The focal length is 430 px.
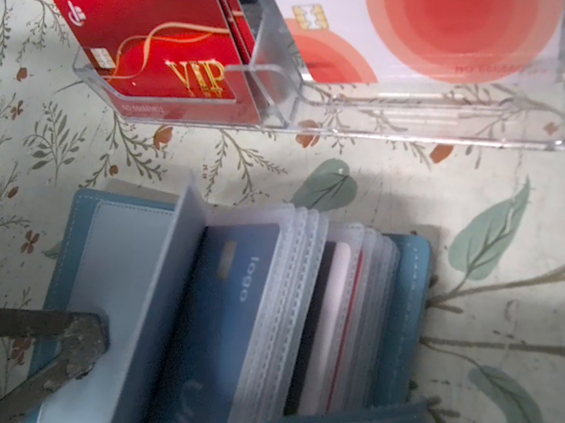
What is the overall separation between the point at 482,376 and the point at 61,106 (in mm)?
251

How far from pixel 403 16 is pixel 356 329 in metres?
0.087

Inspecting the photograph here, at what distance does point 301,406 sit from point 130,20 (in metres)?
0.148

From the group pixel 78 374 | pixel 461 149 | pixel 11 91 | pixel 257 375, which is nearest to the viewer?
pixel 257 375

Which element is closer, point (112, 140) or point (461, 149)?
point (461, 149)

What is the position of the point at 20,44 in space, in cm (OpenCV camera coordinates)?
(-16.7, -10.1, 31.3)

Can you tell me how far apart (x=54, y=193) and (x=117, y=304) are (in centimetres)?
8.8

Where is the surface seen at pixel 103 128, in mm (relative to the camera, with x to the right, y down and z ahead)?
(-88, -39, 235)

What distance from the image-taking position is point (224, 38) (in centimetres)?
15.9

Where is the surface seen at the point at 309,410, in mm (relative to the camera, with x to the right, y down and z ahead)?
(7, 45, 103)

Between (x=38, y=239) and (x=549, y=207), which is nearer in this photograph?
(x=549, y=207)

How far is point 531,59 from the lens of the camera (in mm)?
120

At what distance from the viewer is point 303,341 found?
0.357 ft

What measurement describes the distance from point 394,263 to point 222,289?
0.048 metres

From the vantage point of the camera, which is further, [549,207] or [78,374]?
[78,374]

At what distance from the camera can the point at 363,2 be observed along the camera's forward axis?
0.131m

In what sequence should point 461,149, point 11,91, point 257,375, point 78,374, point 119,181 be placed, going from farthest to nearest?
point 11,91
point 119,181
point 78,374
point 461,149
point 257,375

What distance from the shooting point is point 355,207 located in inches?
5.81

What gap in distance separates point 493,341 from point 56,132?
0.241 m

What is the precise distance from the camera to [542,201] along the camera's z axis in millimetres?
117

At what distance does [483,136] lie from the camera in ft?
0.431

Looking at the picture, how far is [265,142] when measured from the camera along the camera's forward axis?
0.584ft

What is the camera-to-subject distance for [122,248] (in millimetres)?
183
